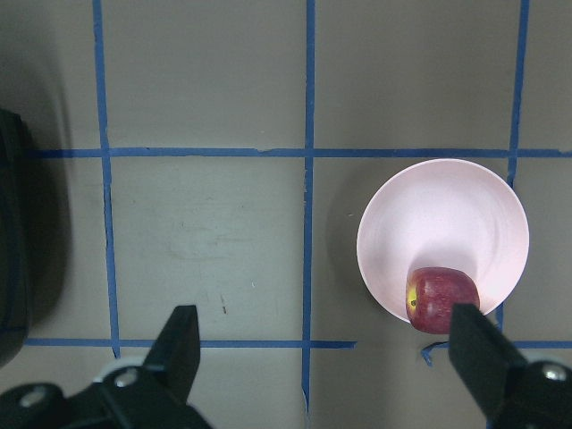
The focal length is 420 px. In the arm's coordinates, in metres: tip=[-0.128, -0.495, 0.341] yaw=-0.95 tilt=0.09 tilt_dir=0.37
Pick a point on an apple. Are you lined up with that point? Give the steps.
Apple: pixel (435, 288)
Where the gripper would land: (303, 211)
Error right in the picture ≈ 0.137 m
Error up in the picture ≈ -0.076 m
Picture right, in the arm's axes = (cos(yaw), sin(yaw)) = (cos(-0.95), sin(-0.95)) = (0.582, -0.813)
Picture up, in the arm's axes = (-sin(yaw), cos(yaw)) = (0.813, 0.582)
Move = error right × picture right + error up × picture up = 0.137 × (0.582, -0.813) + (-0.076) × (0.813, 0.582) = (0.018, -0.156) m
Target = tip + move = (-0.128, -0.495) + (0.018, -0.156) = (-0.110, -0.651) m
Length of the move = √(0.018² + (-0.156)²) = 0.157 m
Lined up (within 0.02 m)? 0.157 ≥ 0.02, so no
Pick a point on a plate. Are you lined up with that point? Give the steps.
Plate: pixel (448, 214)
Where the gripper would land: (303, 211)
Error right in the picture ≈ 0.172 m
Error up in the picture ≈ -0.006 m
Picture right, in the arm's axes = (cos(yaw), sin(yaw)) = (cos(-0.95), sin(-0.95)) = (0.582, -0.813)
Picture up, in the arm's axes = (-sin(yaw), cos(yaw)) = (0.813, 0.582)
Move = error right × picture right + error up × picture up = 0.172 × (0.582, -0.813) + (-0.006) × (0.813, 0.582) = (0.095, -0.143) m
Target = tip + move = (-0.128, -0.495) + (0.095, -0.143) = (-0.033, -0.638) m
Length of the move = √(0.095² + (-0.143)²) = 0.172 m
Lined up (within 0.02 m)? 0.172 ≥ 0.02, so no
